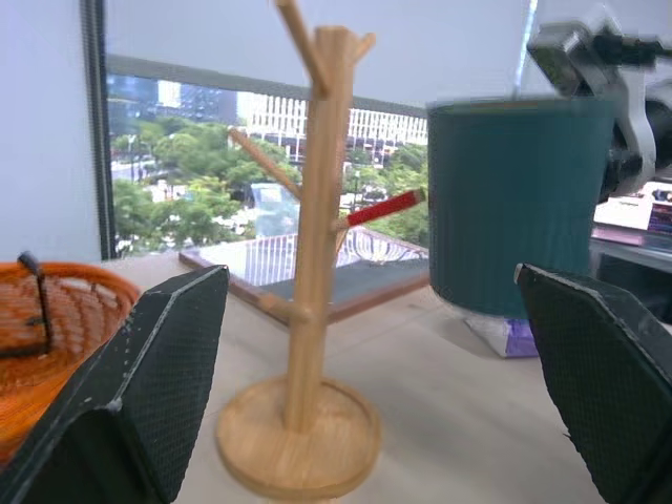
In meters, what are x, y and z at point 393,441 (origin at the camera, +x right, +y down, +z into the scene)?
(0.042, 0.139, 0.303)

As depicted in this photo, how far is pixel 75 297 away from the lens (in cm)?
37.9

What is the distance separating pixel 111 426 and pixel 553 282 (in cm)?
8.2

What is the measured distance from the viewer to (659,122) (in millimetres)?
255

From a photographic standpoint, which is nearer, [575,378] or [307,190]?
[575,378]

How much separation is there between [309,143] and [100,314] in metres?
0.258

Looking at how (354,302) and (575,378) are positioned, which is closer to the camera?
(575,378)

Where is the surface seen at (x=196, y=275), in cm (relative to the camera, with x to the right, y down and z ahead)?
(-3.0, 0.5, 9.0)

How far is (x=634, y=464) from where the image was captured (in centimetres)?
6.2

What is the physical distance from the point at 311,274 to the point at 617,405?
195 millimetres

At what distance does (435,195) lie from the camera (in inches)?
9.56

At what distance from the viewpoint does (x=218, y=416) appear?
30.3 cm

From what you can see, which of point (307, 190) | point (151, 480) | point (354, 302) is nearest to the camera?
point (151, 480)

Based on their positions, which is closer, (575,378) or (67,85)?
(575,378)

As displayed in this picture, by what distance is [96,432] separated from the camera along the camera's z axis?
56 millimetres

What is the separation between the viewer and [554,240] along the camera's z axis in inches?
8.05

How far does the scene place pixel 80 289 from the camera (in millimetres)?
386

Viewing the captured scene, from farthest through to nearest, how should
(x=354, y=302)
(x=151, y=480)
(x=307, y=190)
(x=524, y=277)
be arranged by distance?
(x=354, y=302), (x=307, y=190), (x=524, y=277), (x=151, y=480)

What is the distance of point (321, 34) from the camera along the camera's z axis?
20.6cm

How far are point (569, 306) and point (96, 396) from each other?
0.081 metres

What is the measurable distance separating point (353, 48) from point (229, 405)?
0.256 m

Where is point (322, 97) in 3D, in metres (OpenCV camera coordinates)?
(-0.007, -0.082, 0.216)

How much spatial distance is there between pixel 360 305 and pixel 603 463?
18.40 inches
